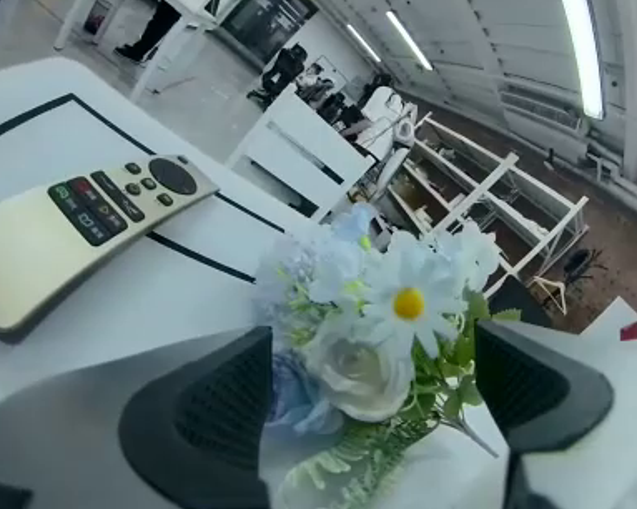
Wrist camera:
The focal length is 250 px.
**Has point (300, 148) got more than 50 centimetres of space between it and the camera?**
yep

**What's the depth to point (533, 207)? Don't use digits.**
two hundred twenty-nine centimetres

**How far is point (524, 175) from me, looking through this camera? Don't use digits.**
one hundred ninety-seven centimetres

**From the camera's point of view, is point (539, 30) more than 90 centimetres away?**
yep

**What is the distance between the camera and point (173, 123)? Don't use digits.**
one hundred sixty-nine centimetres

**From where the camera sits, does point (548, 93) lie nearer than point (474, 110)?**
yep

